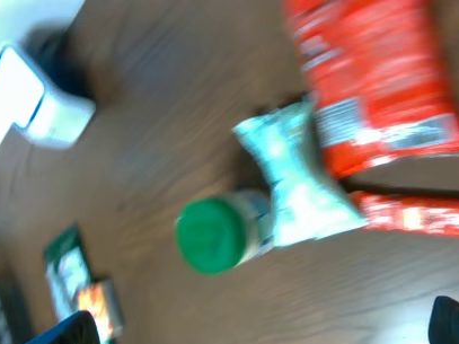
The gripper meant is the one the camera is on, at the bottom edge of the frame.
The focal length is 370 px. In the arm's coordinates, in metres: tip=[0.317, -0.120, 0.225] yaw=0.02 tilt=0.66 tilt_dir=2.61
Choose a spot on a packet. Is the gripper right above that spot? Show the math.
Packet: pixel (389, 118)
Going straight down, the gripper lands at: (419, 222)
Error right in the image: about -0.018 m
Error up in the image: about 0.077 m
Image right, in the arm's axes = (cos(yaw), sin(yaw)) = (cos(0.02), sin(0.02)) = (1.000, 0.020)
Image up, in the arm's axes = (-sin(yaw), cos(yaw)) = (-0.020, 1.000)
Move = error right * image right + error up * image up = -0.018 * (1.000, 0.020) + 0.077 * (-0.020, 1.000) = (-0.020, 0.077) m
New position = tip + move = (0.317, -0.120) + (-0.020, 0.077) = (0.297, -0.043) m
Distance to move = sqrt((-0.020)^2 + 0.077^2) = 0.080 m
Lined up (within 0.02 m)? 0.080 >= 0.02, so no
